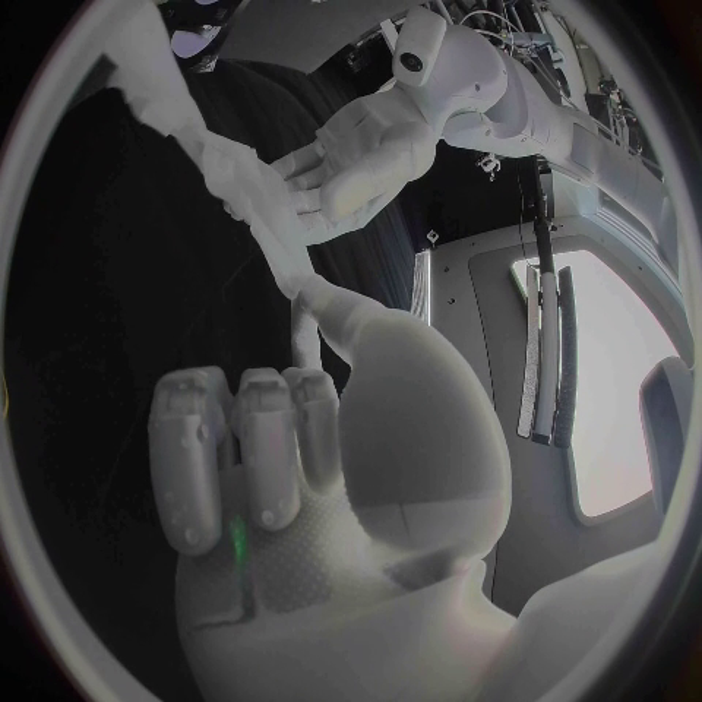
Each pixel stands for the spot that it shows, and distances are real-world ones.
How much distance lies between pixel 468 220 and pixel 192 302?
3134 mm

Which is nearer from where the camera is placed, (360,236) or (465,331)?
(360,236)

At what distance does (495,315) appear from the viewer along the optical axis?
151.8cm

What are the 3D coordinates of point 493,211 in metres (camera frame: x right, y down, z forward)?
(2.023, -1.531, 1.987)

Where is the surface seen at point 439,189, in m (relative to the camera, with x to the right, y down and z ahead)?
(1.256, -1.736, 2.130)

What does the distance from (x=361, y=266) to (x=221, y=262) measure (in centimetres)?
87.9

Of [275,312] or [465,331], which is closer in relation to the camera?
[275,312]

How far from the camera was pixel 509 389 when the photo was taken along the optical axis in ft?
3.641

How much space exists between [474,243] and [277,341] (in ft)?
9.361

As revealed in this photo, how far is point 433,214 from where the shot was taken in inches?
94.11

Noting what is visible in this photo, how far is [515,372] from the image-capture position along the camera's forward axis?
1146 mm

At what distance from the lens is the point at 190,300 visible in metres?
0.380

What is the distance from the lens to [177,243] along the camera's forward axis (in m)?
0.344

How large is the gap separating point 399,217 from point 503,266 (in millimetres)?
1357

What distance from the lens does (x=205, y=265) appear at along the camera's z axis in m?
0.411

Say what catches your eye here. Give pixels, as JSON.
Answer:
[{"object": "mask", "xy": [220, 163]}]

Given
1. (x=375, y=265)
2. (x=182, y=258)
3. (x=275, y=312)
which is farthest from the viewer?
(x=375, y=265)

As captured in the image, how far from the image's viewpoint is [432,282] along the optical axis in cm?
228.3
